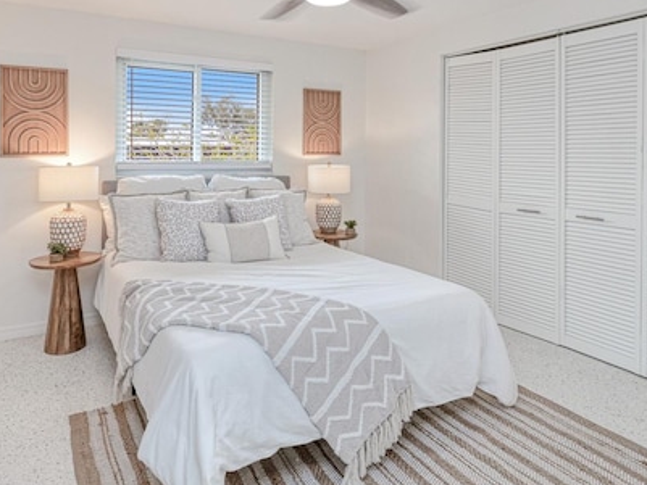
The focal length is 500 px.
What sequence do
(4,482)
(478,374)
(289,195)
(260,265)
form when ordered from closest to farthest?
(4,482), (478,374), (260,265), (289,195)

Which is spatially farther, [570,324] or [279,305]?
[570,324]

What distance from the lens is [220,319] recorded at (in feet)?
6.48

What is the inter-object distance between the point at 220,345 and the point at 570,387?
2.16m

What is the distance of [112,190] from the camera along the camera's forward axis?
142 inches

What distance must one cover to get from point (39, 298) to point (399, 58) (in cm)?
361

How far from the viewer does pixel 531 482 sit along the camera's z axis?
82.9 inches

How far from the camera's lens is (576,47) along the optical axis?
3328 millimetres

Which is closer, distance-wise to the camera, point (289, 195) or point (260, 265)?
point (260, 265)

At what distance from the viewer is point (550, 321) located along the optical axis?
368cm

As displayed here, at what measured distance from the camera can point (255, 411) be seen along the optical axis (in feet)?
6.08

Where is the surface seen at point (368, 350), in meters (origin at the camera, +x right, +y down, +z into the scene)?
(0.18, 0.44, 2.11)

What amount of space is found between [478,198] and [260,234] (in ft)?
6.07

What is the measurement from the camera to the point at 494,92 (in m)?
3.84

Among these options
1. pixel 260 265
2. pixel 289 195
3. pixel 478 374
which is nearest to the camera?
pixel 478 374

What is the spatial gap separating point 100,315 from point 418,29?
11.0ft

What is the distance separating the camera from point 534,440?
2410 millimetres

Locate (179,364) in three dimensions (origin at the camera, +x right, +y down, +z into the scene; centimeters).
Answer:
(-52, 44, 177)

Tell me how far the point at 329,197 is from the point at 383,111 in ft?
3.25

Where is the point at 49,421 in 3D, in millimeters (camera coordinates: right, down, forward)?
(-1343, 872, 2359)

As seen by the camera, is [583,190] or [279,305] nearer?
[279,305]

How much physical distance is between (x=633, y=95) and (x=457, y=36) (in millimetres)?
1390

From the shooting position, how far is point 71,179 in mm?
3147
